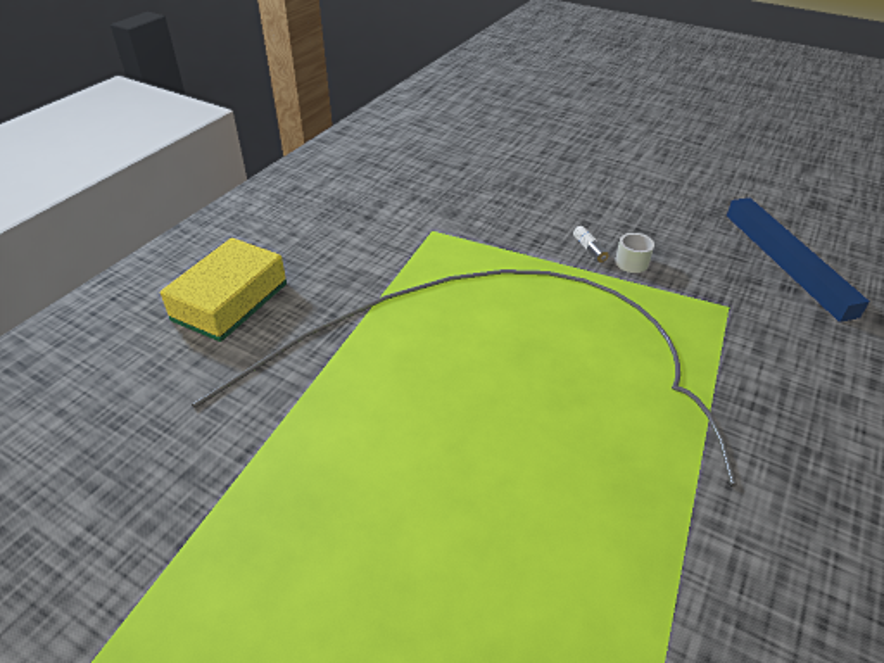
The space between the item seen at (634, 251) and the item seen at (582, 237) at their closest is 0.3 inches.
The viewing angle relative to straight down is 47 degrees.
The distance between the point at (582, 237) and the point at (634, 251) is 2.5 inches.
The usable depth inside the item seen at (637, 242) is 0.9 inches.
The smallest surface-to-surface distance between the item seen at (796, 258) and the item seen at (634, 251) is 5.1 inches.
